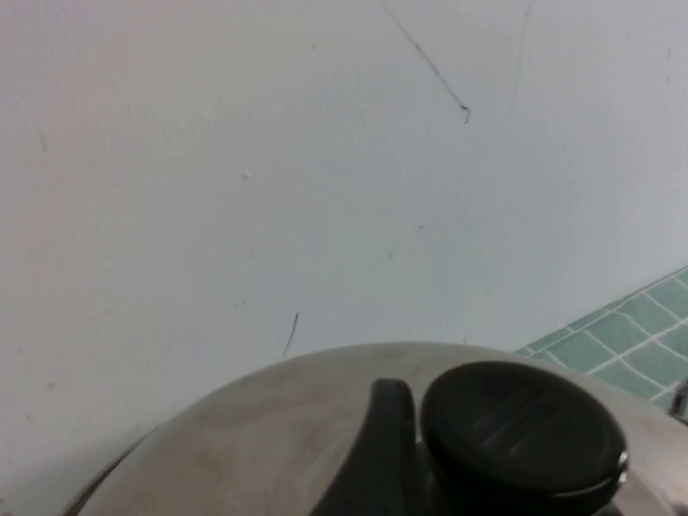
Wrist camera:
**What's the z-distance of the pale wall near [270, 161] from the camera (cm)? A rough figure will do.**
29

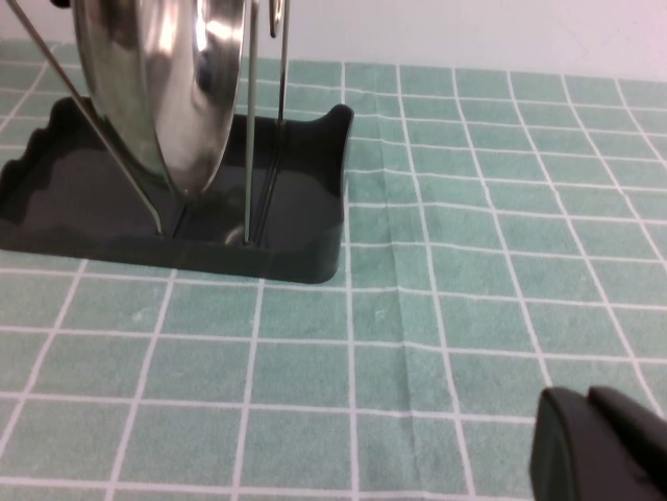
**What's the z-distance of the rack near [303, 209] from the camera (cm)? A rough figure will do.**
40

